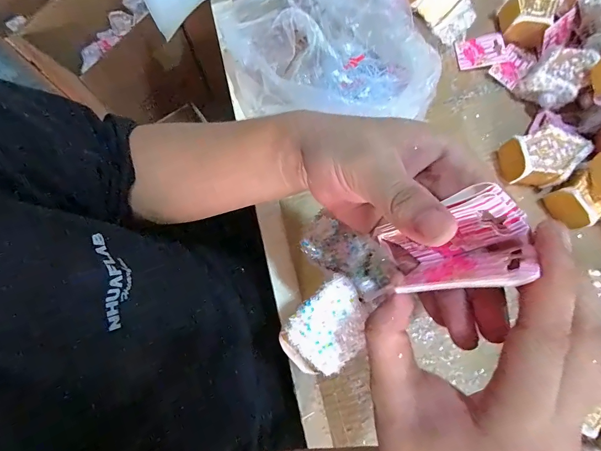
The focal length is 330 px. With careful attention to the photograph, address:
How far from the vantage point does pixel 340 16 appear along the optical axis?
464mm

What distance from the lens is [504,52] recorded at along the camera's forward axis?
44.8cm

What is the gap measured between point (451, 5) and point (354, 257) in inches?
14.19

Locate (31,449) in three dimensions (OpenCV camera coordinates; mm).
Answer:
(-210, 175, 260)

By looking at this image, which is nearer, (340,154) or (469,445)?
(469,445)

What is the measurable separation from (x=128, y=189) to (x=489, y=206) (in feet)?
0.941

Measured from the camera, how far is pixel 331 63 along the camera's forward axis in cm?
43.8

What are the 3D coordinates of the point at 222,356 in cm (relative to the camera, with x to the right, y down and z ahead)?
(-8.4, 14.1, 35.7)

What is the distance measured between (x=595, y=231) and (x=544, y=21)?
0.271 meters

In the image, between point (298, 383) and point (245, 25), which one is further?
point (245, 25)

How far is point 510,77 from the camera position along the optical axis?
17.61 inches

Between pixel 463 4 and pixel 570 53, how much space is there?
0.144 metres

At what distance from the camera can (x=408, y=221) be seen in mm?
150

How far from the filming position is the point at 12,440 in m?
0.254

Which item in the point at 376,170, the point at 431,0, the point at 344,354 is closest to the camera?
the point at 376,170

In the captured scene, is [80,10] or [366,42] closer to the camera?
[366,42]

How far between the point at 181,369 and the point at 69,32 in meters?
1.058

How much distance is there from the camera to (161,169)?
0.293 metres

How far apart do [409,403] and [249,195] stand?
19.6cm

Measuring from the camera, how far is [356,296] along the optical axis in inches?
8.63

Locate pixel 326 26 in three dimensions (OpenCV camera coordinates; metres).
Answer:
(0.036, -0.281, 0.474)

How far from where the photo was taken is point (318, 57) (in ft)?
1.433

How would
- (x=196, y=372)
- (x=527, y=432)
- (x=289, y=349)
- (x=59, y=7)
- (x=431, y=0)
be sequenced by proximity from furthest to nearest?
(x=59, y=7) → (x=431, y=0) → (x=196, y=372) → (x=289, y=349) → (x=527, y=432)
